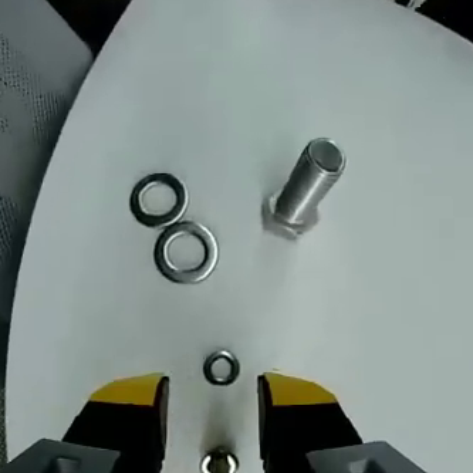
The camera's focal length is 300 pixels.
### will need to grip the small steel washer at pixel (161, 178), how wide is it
~1.4 inches

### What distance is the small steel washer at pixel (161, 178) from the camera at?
~7.3 inches

